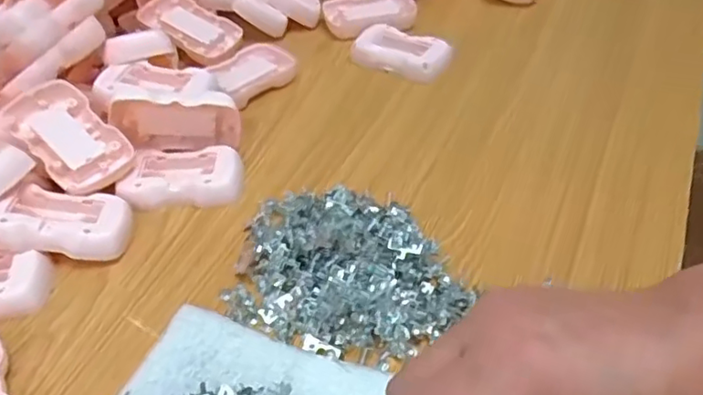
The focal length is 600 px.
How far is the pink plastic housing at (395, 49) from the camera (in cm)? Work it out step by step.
Opposite edges: (354, 40), (447, 65)
Real span ≈ 8.6 cm
Span in the image = √((447 − 354)² + (65 − 40)²) = 96 px
Depth = focal length × real span ÷ span in the image = 600 × 8.6 ÷ 96 = 53.8 cm
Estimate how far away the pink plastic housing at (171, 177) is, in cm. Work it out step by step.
Opposite edges: (115, 184), (243, 177)
Real span ≈ 9.2 cm
Span in the image = √((243 − 115)² + (184 − 177)²) = 128 px
Depth = focal length × real span ÷ span in the image = 600 × 9.2 ÷ 128 = 43.1 cm
